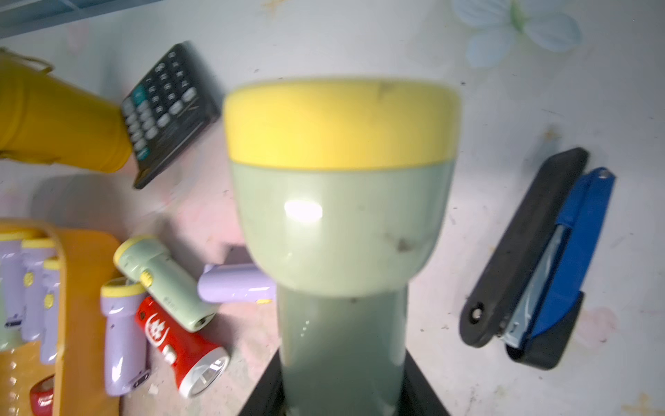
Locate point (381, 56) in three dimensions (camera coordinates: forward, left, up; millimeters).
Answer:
(248, -49, 157)

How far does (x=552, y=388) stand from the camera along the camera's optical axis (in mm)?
194

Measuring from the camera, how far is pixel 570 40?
0.676 feet

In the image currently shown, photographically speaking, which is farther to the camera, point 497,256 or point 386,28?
point 386,28

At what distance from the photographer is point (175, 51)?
0.292 meters

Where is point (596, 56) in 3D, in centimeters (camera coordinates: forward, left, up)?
(20.1, -22.5, 12.8)

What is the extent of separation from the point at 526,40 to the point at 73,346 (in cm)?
53.2

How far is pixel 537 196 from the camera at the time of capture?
0.614ft

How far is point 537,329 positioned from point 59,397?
443mm

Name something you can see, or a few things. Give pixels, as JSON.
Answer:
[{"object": "pale green flashlight", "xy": [341, 223]}]

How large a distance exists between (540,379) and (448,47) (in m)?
0.293

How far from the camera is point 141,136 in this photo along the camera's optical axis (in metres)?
0.290

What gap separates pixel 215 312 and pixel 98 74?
38.1cm

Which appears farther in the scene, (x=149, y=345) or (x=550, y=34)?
(x=149, y=345)

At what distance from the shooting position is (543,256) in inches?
6.96

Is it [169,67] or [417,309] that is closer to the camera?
[417,309]

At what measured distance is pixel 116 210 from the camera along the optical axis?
326 mm

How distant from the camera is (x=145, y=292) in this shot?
0.923ft
